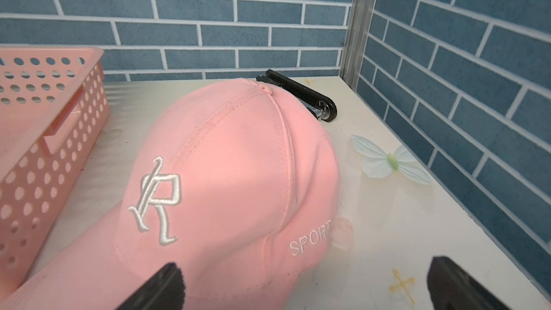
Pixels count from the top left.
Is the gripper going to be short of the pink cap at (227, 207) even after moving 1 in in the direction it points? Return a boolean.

True

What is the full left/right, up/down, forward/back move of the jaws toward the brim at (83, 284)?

6.1 in left; 3.5 in down; 2.0 in forward

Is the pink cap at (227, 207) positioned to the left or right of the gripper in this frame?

Left

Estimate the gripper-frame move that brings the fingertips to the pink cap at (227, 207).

1.8 in left; 1.0 in down; 2.2 in forward

